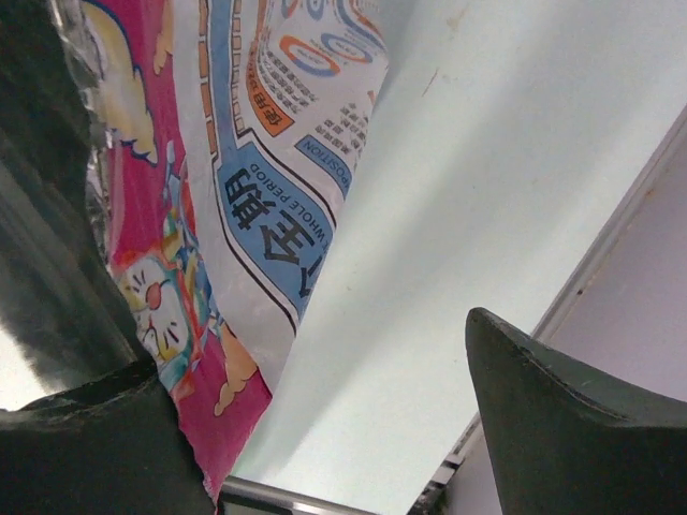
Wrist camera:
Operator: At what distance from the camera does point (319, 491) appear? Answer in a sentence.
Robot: It's about 18.4 inches away.
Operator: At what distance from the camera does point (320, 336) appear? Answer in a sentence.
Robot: It's about 16.1 inches away.
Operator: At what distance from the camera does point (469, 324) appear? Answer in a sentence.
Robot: It's about 5.6 inches away.
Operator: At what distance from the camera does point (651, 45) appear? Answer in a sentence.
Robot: It's about 16.2 inches away.
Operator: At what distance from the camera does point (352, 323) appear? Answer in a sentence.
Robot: It's about 16.3 inches away.
